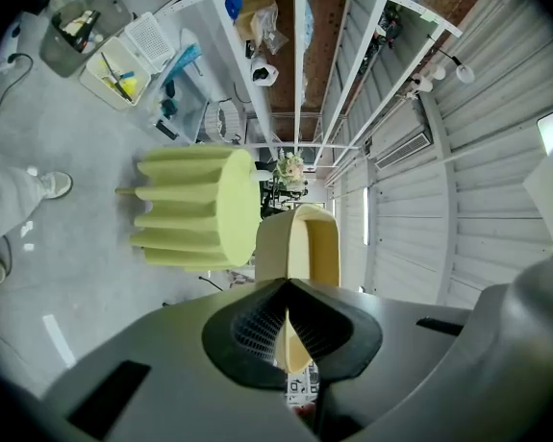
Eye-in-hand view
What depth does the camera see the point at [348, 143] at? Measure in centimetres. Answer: 212.5
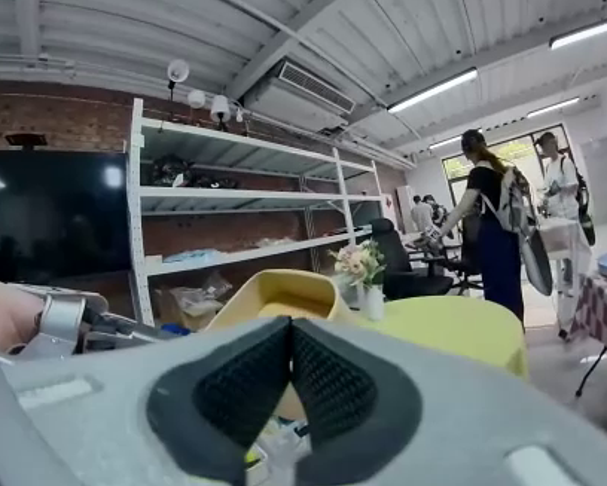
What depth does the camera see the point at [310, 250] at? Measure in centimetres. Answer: 307.9
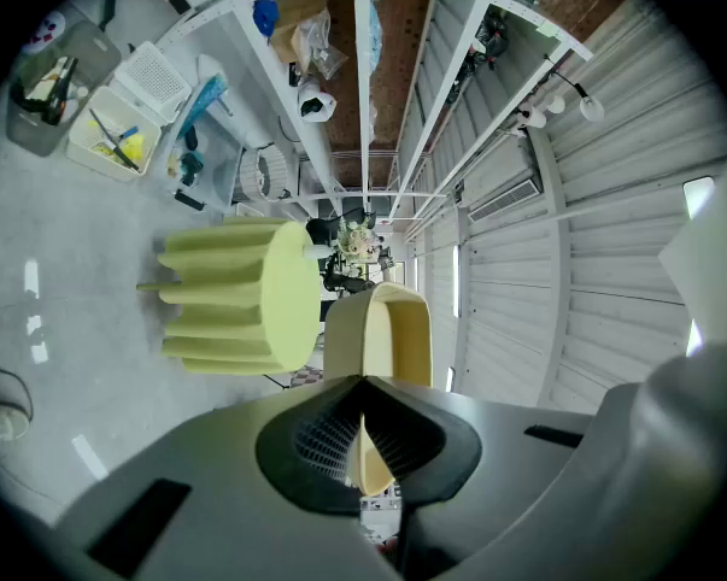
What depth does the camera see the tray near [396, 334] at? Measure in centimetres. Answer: 20.1
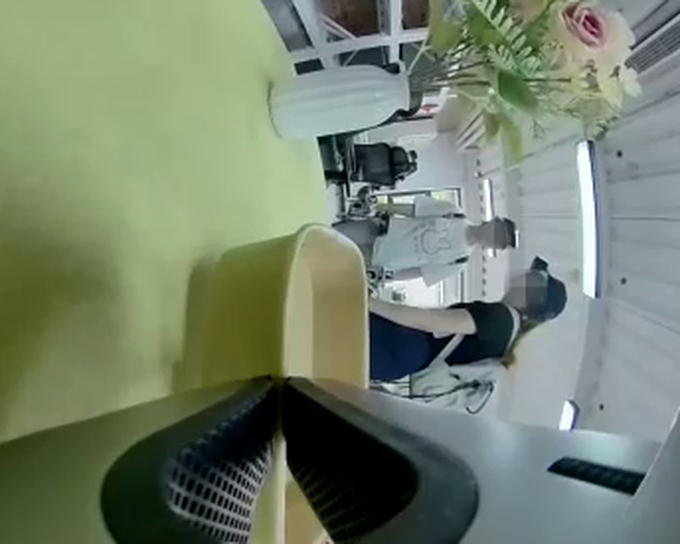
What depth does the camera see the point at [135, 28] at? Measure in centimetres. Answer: 9.1
